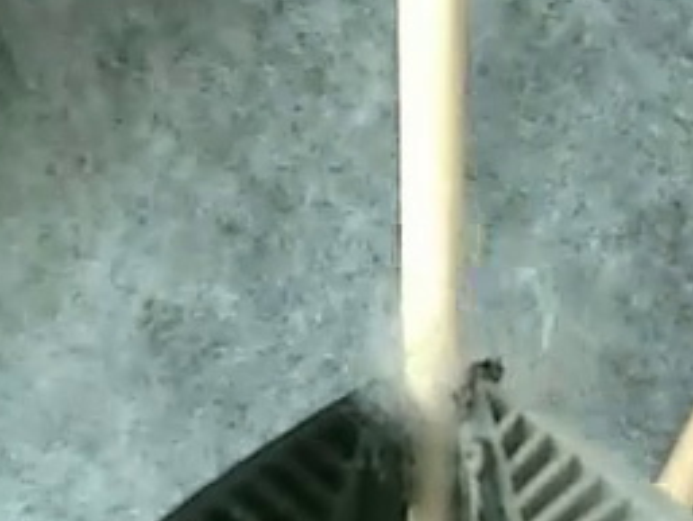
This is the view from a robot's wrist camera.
viewer distance to the spot at (597,365) = 6.0 inches
the spot at (575,4) camera range = 5.5 inches
deeper object, the spot at (109,295) vs the spot at (559,52) = the spot at (109,295)
lens-to-spot at (47,311) distance = 6.6 inches
estimated depth of the spot at (564,14) = 5.5 inches
lens-to-spot at (76,63) distance = 6.2 inches
estimated 3D distance, the spot at (559,52) to the spot at (597,365) = 1.6 inches
true distance the spot at (76,63) to the spot at (575,4) = 2.5 inches
